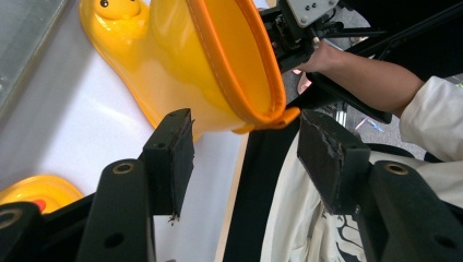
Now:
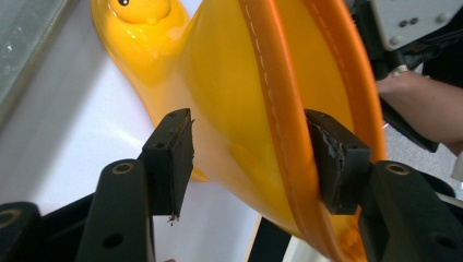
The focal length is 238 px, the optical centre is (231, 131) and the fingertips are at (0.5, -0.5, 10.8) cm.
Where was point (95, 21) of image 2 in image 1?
[83, 23]
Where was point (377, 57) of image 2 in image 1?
[302, 35]
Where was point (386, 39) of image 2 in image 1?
[298, 19]
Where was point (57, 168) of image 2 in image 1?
[59, 138]
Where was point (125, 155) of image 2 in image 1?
[114, 127]
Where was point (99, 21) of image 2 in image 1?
[86, 22]
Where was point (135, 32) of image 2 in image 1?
[114, 26]
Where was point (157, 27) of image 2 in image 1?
[131, 22]
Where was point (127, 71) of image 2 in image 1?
[111, 59]
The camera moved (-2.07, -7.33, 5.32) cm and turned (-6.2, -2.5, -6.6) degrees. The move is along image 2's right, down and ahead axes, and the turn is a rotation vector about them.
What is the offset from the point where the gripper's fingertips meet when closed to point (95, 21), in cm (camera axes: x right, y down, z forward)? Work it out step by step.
Same point in image 1: (83, 23)
Lens distortion: small
With the camera's turn undone = (83, 23) rotated by (6.2, 2.5, 6.6) degrees = (104, -23)
Disparity in y = -23 - 21 = -44 px
Pixels from centre = -23 - 131 = -154 px
Depth = (focal length * move down - pixels from centre * move ahead) / disparity = (238 * (-7.33) - (-154) * 5.32) / (-44) = (-1744.54 - (-819.28)) / (-44) = -925.26 / (-44) = 21.0 cm
Right of the camera: about -12.2 cm
Down from the camera: about -9.8 cm
From the fingertips = (right, down, depth) - fingertips = (-12.2, -9.8, 21.0) - (0.5, -0.5, 10.8) = (-12.7, -9.3, 10.2) cm
Between the fingers? no
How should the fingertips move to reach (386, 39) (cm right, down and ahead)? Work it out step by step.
Same point in image 1: (298, 19)
Lens distortion: small
With the camera's turn undone = (298, 19) rotated by (6.2, 2.5, 6.6) degrees = (329, -6)
Disparity in x = 329 - 386 = -57 px
Pixels from centre = 329 - 231 = 98 px
Depth = (focal length * move right - pixels from centre * move ahead) / disparity = (238 * (-2.07) - 98 * 5.32) / (-57) = (-492.66 - 521.36) / (-57) = -1014.02 / (-57) = 17.8 cm
Right of the camera = (x - centre x) * depth / focal length = (386 - 231) * 17.8 / 238 = 11.6 cm
Down from the camera = (y - centre y) * depth / focal length = (39 - 131) * 17.8 / 238 = -6.9 cm
From the fingertips = (right, down, depth) - fingertips = (11.6, -6.9, 17.8) - (0.5, -0.5, 10.8) = (11.1, -6.4, 7.0) cm
Between the fingers? no
